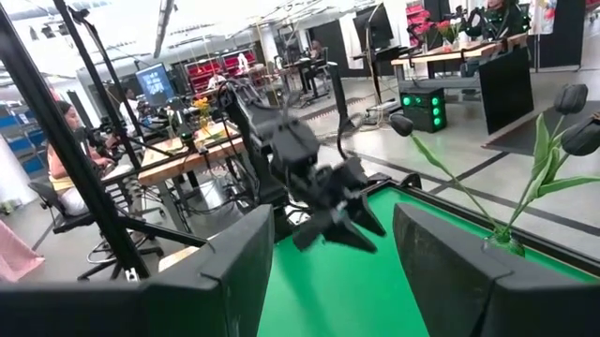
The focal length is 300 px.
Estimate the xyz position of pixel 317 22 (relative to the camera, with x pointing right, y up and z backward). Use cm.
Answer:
(32.7, 254.8, -537.0)

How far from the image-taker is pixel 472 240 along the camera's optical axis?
73mm

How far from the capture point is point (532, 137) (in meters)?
2.73

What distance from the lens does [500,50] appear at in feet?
9.93

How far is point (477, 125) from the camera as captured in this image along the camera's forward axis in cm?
331.5

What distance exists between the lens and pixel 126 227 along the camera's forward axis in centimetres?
67.8

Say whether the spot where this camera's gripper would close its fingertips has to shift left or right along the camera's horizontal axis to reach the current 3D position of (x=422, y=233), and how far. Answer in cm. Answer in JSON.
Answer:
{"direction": "right", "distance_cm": 2.3}

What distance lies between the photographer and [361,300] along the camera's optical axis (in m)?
0.58

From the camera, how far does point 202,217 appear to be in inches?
106.66

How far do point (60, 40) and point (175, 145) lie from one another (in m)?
3.52

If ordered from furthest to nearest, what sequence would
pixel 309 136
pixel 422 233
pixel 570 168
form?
1. pixel 570 168
2. pixel 309 136
3. pixel 422 233

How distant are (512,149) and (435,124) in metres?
0.95

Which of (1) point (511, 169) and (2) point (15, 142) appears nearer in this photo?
(1) point (511, 169)

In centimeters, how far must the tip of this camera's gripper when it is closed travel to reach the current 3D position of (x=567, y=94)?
51.9

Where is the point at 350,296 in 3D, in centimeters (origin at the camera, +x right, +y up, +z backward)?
(10.1, -25.8, -59.7)

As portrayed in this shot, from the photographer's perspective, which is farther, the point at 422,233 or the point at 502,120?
the point at 502,120

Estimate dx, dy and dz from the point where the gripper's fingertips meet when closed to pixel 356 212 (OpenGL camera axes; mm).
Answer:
(85, -59, -392)

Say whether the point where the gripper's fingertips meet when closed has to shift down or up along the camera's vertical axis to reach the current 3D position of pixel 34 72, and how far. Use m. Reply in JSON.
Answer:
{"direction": "up", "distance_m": 0.191}

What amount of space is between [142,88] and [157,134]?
0.73 metres

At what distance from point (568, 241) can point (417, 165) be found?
1362 mm

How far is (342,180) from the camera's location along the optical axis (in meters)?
0.45

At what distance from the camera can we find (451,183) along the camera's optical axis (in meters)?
2.42

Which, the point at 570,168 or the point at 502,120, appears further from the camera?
the point at 502,120

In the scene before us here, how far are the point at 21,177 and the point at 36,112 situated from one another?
5196mm

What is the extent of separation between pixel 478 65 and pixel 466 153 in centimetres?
86.9

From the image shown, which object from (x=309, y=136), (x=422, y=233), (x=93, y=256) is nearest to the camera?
(x=422, y=233)

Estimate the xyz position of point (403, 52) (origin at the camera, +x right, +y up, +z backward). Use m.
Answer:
(1.373, 1.486, -3.958)
